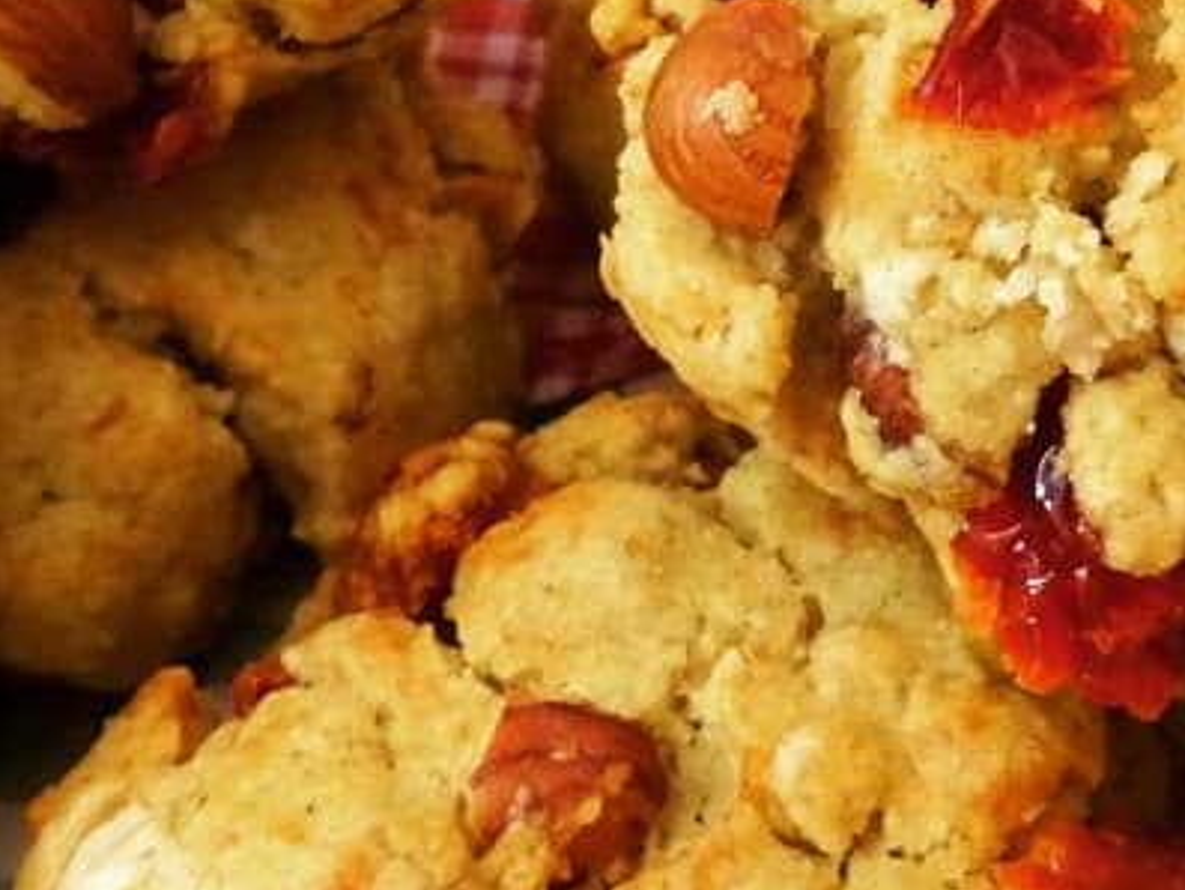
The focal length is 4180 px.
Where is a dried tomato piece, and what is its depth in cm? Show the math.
Pixel: (1070, 589)
Edge pixels: (992, 497), (1162, 709)
Span in the image = √((1162 - 992)² + (709 - 497)²) = 272 px
Real span ≈ 1.5 cm
Distance from the camera = focal length × real span / span in the image = 4180 × 1.5 / 272 = 23.1 cm
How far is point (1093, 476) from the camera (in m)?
0.221
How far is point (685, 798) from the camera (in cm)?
23.4
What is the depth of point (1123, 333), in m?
0.221
